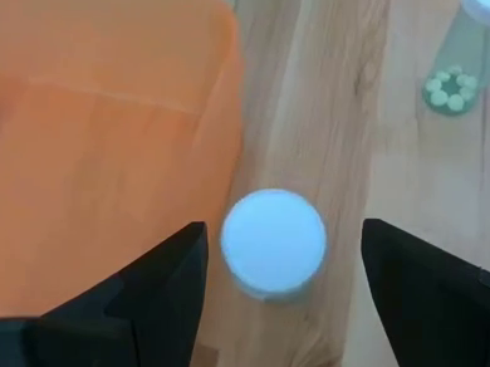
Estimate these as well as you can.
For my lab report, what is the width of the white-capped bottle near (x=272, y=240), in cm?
The white-capped bottle near (x=272, y=240) is approximately 2.6 centimeters in width.
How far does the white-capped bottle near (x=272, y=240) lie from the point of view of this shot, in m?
The white-capped bottle near (x=272, y=240) appears at a camera distance of 0.100 meters.
